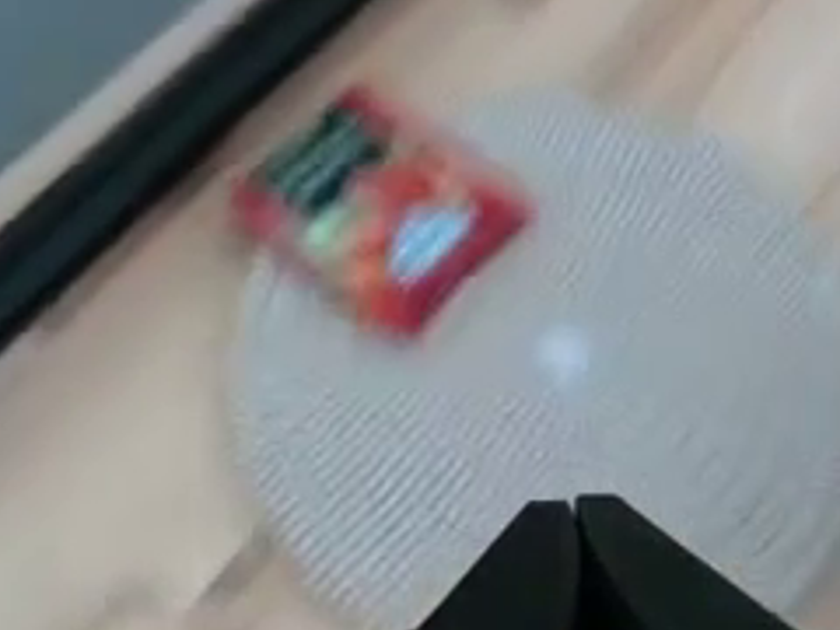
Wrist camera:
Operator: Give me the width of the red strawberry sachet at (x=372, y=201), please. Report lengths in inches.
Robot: 2.8
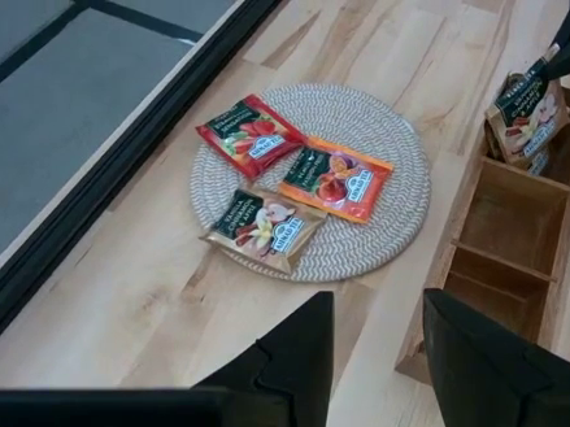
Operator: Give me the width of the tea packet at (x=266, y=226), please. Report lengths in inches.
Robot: 2.7
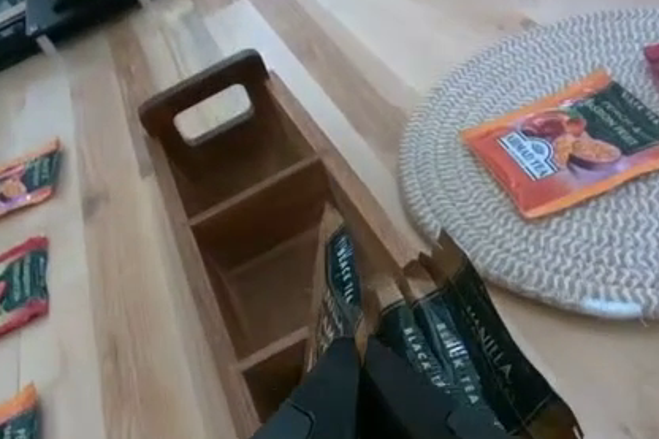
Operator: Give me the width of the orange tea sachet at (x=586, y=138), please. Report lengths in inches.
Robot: 3.0
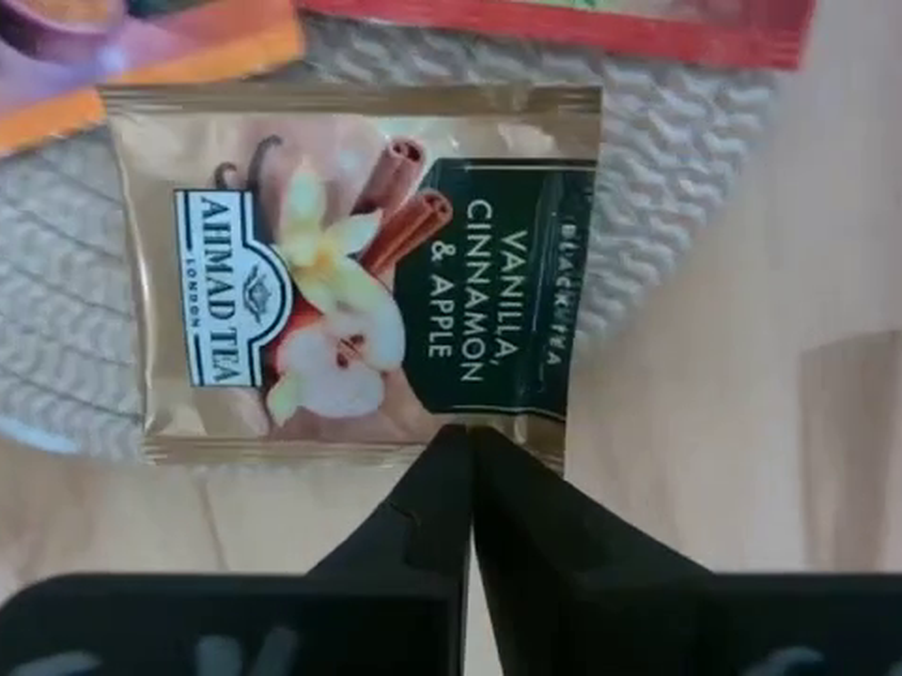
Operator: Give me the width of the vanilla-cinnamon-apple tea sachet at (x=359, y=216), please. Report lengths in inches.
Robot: 2.9
